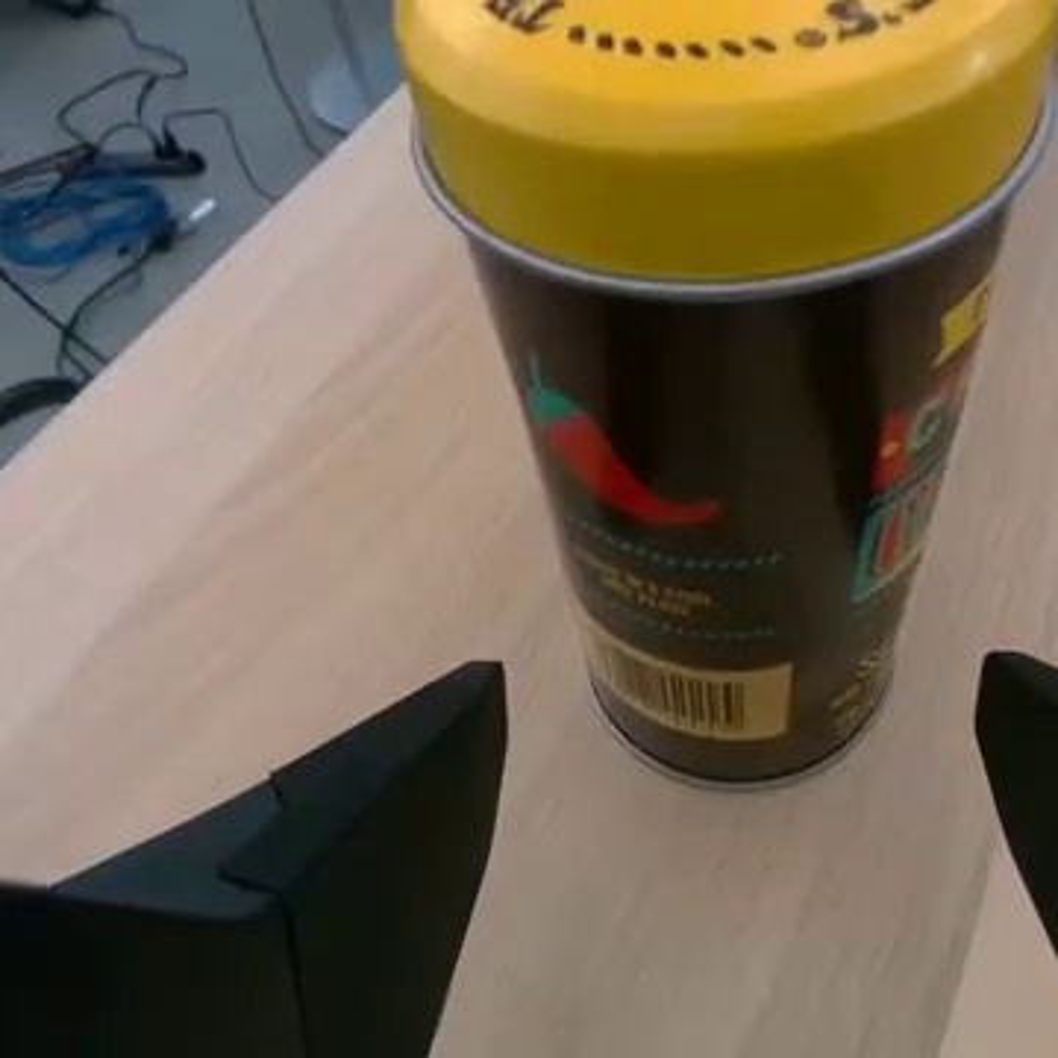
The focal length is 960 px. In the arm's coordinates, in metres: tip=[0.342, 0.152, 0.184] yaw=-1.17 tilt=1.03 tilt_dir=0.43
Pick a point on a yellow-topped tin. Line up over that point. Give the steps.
Yellow-topped tin: pixel (736, 351)
Spot straight below the gripper: (749, 846)
Error right in the image ≈ -0.001 m
Error up in the image ≈ 0.007 m
Image right, in the arm's axes = (cos(yaw), sin(yaw)) = (cos(-1.17), sin(-1.17)) = (0.390, -0.921)
Image up, in the arm's axes = (-sin(yaw), cos(yaw)) = (0.921, 0.390)
Move = error right × image right + error up × image up = -0.001 × (0.390, -0.921) + 0.007 × (0.921, 0.390) = (0.006, 0.004) m
New position = tip + move = (0.342, 0.152) + (0.006, 0.004) = (0.348, 0.156) m
Length of the move = √(0.006² + 0.004²) = 0.007 m
Lined up before moving (within 0.02 m)? 0.007 < 0.02, so yes
